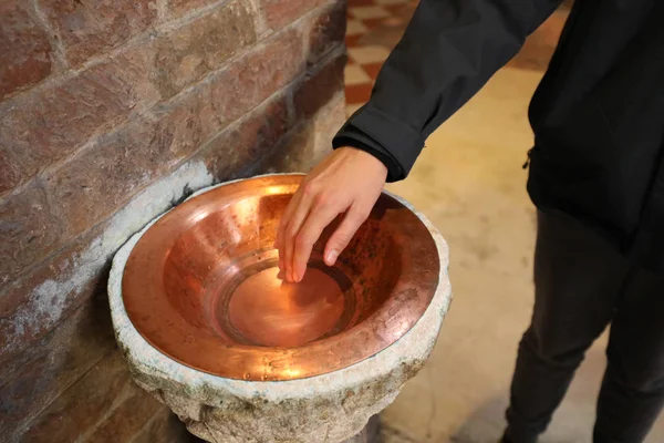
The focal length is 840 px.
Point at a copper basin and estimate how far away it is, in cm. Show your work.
Position in the image: (248, 297)
Opposite edges: (122, 286), (436, 286)
Span in the image = 436 − 122 = 314 px
True span ≈ 36.0 cm
Distance from the camera = focal length × true span / span in the image = 840 × 36.0 / 314 = 96.3 cm
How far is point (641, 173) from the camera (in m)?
0.902
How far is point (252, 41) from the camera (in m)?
1.052
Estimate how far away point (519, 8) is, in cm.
88.5
